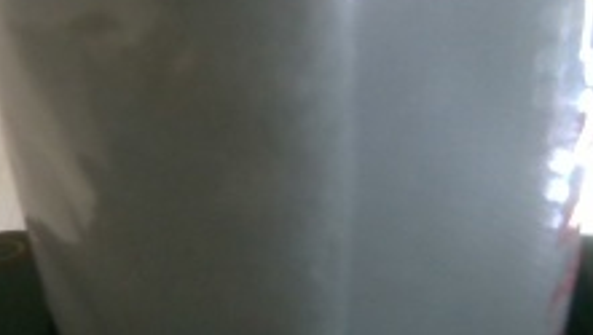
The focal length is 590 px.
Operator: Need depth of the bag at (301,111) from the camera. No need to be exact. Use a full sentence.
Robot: In this image, the depth of the bag at (301,111) is roughly 5 centimeters.
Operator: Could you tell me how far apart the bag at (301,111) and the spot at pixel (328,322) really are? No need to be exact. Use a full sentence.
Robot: Measured point to point, the bag at (301,111) and the spot at pixel (328,322) are 2 centimeters apart.
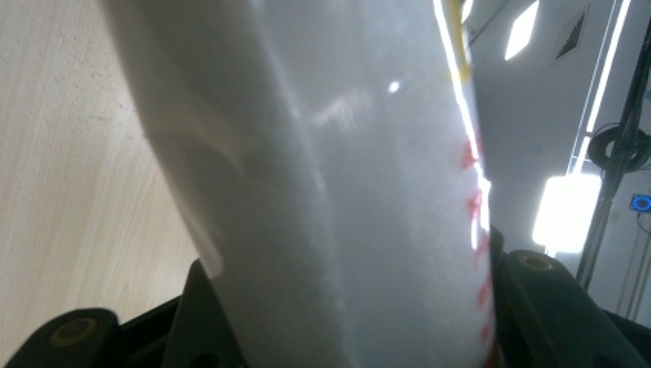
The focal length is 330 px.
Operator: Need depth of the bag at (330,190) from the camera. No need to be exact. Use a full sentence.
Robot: In this image, the depth of the bag at (330,190) is roughly 5 centimeters.
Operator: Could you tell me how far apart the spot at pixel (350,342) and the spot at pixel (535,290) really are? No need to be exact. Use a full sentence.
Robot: Measured point to point, the spot at pixel (350,342) and the spot at pixel (535,290) are 4 centimeters apart.
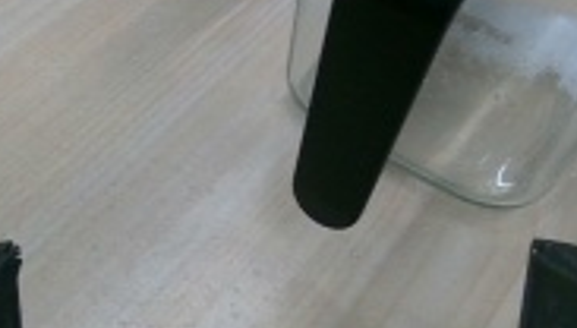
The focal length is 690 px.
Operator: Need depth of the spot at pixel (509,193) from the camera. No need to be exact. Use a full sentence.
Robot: In this image, the depth of the spot at pixel (509,193) is roughly 16 centimeters.
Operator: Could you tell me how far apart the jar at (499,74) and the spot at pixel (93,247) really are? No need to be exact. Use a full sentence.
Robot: Measured point to point, the jar at (499,74) and the spot at pixel (93,247) are 9 centimeters apart.
